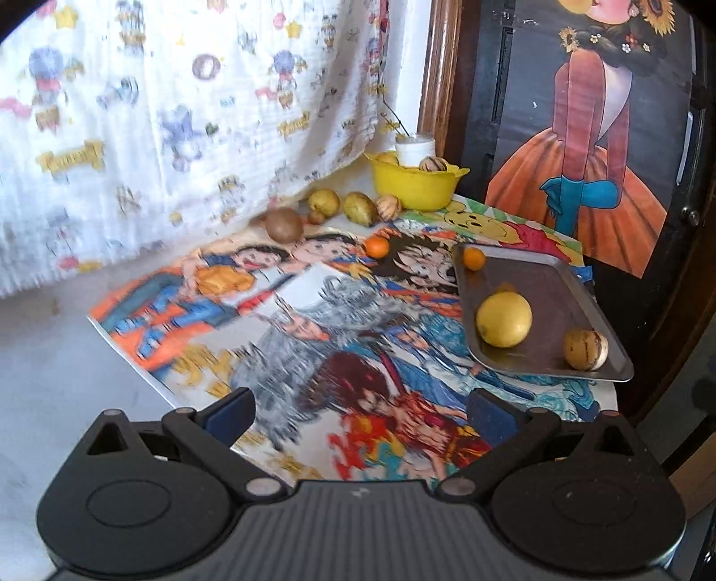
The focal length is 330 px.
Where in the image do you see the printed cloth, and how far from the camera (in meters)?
[179, 112], 0.261 meters

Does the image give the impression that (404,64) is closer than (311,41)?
No

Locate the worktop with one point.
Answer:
(49, 358)

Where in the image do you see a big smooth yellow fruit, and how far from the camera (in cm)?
(505, 319), 29.5 cm

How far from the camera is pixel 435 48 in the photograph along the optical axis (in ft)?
1.941

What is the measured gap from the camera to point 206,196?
33.9 cm

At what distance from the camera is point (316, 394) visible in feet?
0.770

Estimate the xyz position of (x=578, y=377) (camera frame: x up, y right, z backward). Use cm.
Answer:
(-6.6, 21.1, -26.7)

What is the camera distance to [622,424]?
0.071 meters

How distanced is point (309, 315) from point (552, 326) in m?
0.285

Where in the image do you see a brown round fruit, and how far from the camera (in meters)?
(284, 224), 0.451 meters

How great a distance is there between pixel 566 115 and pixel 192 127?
3.071 ft

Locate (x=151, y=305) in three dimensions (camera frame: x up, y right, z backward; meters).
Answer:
(0.005, -0.224, -0.304)

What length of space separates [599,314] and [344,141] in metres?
0.508

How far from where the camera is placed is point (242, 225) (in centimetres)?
46.8

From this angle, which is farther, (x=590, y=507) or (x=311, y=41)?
(x=311, y=41)

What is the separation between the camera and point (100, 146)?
0.209 meters

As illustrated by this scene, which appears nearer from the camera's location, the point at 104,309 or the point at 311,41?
the point at 104,309

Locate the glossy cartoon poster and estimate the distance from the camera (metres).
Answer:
(278, 313), 0.328 metres

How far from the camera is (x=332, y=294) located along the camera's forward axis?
14.26 inches

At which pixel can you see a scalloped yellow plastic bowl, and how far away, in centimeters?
(419,186), 59.7 centimeters

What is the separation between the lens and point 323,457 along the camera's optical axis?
18.9 cm

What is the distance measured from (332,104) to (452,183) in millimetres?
276
